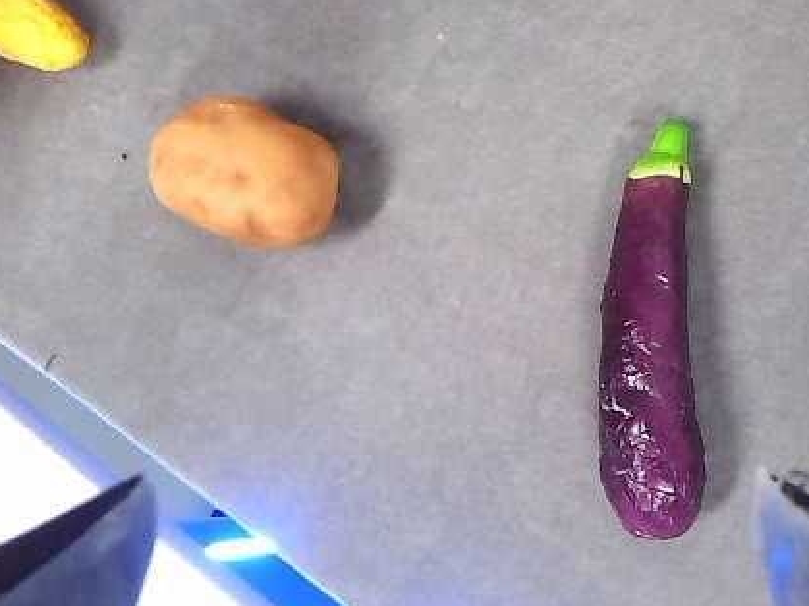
- After rotating the image 180 degrees, does the potato seen at column 242, row 174 appear to the left of the eggplant seen at column 653, row 352?
- no
- If the arm was aimed at the eggplant seen at column 653, row 352 but stopped at the potato seen at column 242, row 174, on which side of its target did it miss, left or right?
- left
